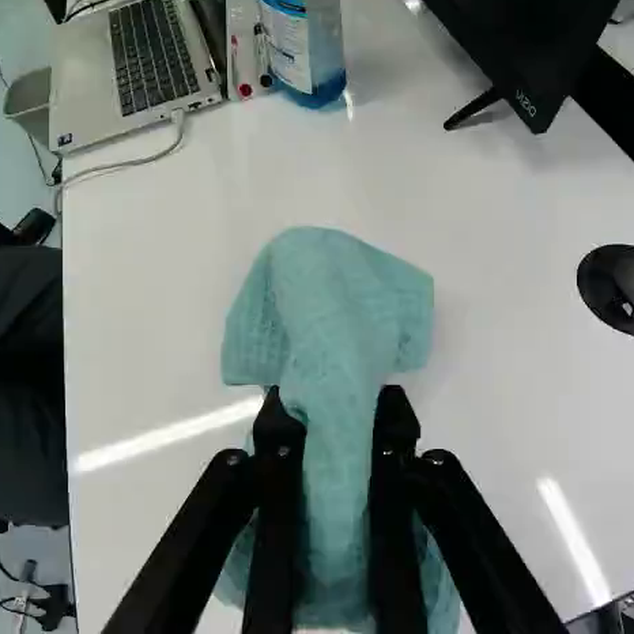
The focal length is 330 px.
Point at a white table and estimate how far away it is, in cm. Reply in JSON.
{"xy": [154, 321], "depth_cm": 30.6}
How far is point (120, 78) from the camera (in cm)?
43.3
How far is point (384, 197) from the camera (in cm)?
33.8
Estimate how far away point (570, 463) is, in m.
0.234
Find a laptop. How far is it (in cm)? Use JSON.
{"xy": [148, 53], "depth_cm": 44.8}
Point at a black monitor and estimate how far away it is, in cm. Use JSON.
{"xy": [523, 42], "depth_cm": 28.1}
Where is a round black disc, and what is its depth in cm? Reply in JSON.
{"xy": [631, 290], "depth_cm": 27.9}
